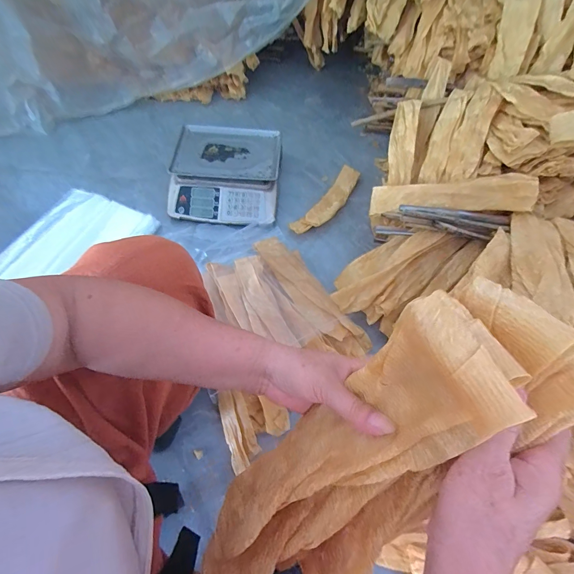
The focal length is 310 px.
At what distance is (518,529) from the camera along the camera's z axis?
0.18 m

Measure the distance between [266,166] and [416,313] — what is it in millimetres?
876

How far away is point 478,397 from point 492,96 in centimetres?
96.2

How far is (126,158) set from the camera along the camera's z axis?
1116 millimetres

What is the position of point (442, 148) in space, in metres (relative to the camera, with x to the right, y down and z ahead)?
(0.418, -0.373, 0.835)

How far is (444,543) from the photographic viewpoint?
0.626ft

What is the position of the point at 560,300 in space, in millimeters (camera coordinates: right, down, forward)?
(450, 22, 510)

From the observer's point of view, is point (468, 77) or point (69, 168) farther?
point (69, 168)

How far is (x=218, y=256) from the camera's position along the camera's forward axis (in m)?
0.84

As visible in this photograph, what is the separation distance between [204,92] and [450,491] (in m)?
1.53

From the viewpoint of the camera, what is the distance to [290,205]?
1039mm

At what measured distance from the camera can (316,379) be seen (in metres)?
0.27

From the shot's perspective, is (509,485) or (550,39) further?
(550,39)

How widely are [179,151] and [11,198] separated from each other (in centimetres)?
59.5

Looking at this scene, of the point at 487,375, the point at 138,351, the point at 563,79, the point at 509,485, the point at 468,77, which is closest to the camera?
the point at 487,375

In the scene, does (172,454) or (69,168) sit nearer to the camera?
(172,454)

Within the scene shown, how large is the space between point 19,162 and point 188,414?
1063 mm

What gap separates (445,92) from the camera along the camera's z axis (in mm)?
878

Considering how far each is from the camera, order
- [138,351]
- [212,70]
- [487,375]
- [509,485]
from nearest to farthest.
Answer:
[487,375] → [509,485] → [138,351] → [212,70]

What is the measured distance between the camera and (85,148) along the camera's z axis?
1.11m

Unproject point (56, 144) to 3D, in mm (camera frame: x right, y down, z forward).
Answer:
(-815, -504, 1084)

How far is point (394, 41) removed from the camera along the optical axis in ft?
3.42

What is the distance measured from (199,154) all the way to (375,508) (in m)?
1.03
